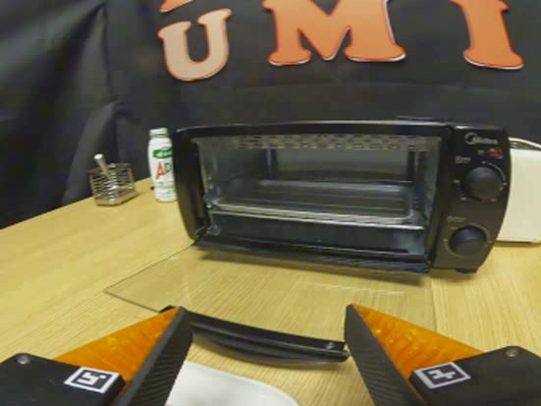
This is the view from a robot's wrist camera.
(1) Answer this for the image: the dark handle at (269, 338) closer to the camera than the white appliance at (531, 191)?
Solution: Yes.
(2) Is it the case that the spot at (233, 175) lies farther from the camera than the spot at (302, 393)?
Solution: Yes.
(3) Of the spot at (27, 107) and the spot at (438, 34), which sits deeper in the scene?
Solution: The spot at (27, 107).
